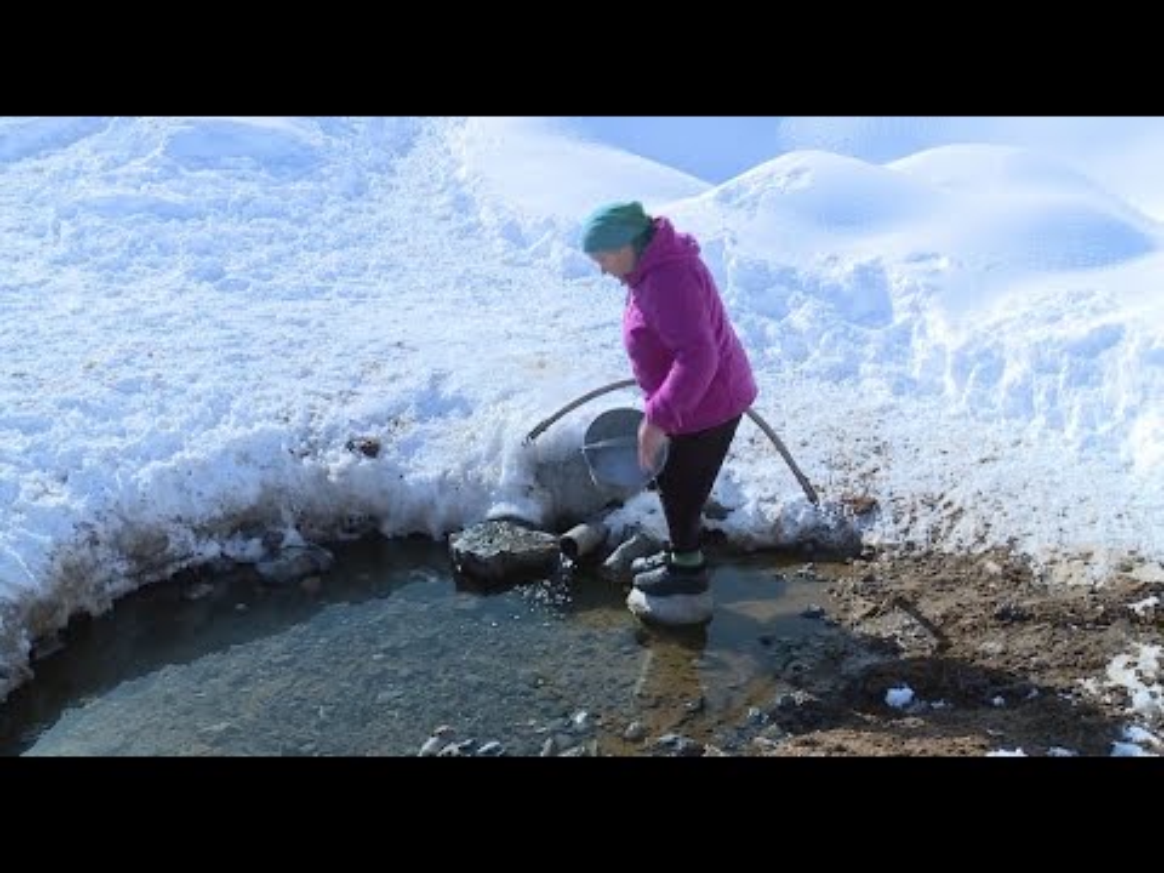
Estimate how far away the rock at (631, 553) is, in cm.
685.2
